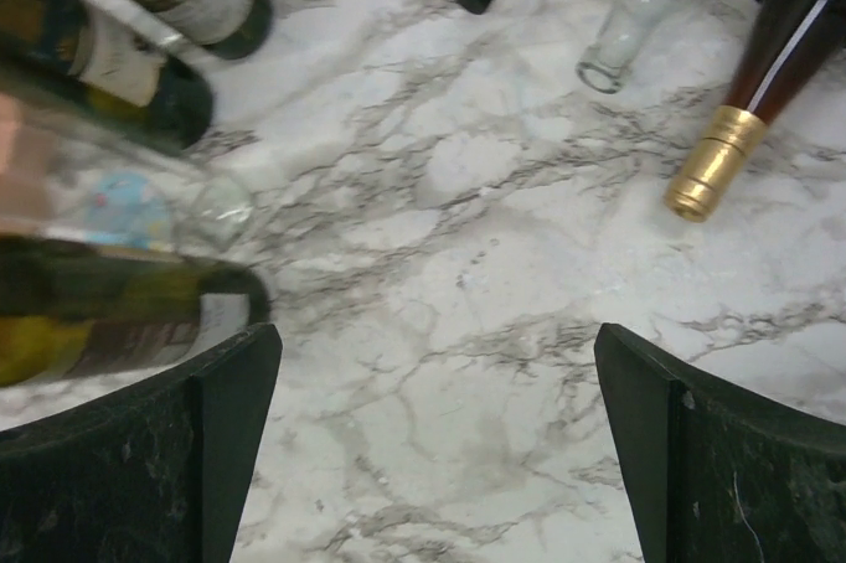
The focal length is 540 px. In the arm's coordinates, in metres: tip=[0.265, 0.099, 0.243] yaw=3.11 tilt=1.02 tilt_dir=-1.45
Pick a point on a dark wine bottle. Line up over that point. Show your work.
Dark wine bottle: at (62, 308)
Going straight down, the gripper lands at: (535, 337)
Error right in the picture ≈ -0.195 m
Error up in the picture ≈ 0.015 m
Picture right, in the arm's axes = (cos(yaw), sin(yaw)) = (cos(3.11), sin(3.11)) = (-1.000, 0.032)
Picture up, in the arm's axes = (-sin(yaw), cos(yaw)) = (-0.032, -1.000)
Move = error right * picture right + error up * picture up = -0.195 * (-1.000, 0.032) + 0.015 * (-0.032, -1.000) = (0.195, -0.021) m
Target = tip + move = (0.265, 0.099) + (0.195, -0.021) = (0.460, 0.078) m
Length of the move = sqrt(0.195^2 + (-0.021)^2) = 0.196 m
Lined up before moving (within 0.02 m)? 0.196 >= 0.02, so no
